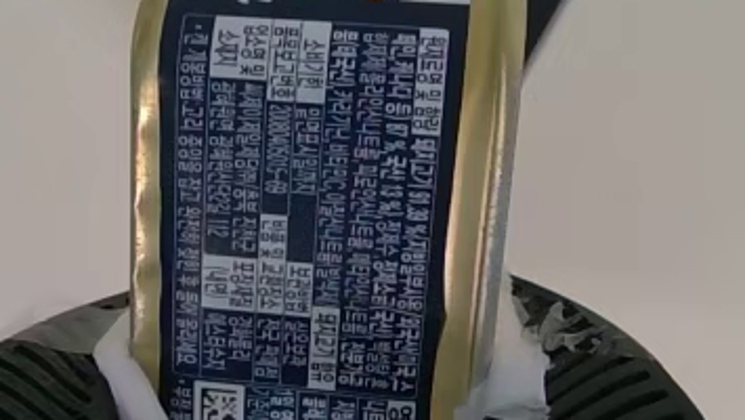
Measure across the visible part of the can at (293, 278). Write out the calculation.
Physical span ~ 4.4 cm
Opposite edges: (133, 272), (500, 286)
Span in the image = sqrt((500 - 133)**2 + (286 - 272)**2) = 367 px
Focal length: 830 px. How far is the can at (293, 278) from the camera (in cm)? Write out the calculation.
Depth = focal length * physical span / span in the image = 830 * 4.4 / 367 = 10.0 cm
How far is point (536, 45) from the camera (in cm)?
26.0
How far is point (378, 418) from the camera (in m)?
0.100
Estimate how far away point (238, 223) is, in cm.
9.7
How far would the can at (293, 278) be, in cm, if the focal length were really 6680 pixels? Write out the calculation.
Depth = focal length * physical span / span in the image = 6680 * 4.4 / 367 = 80.1 cm
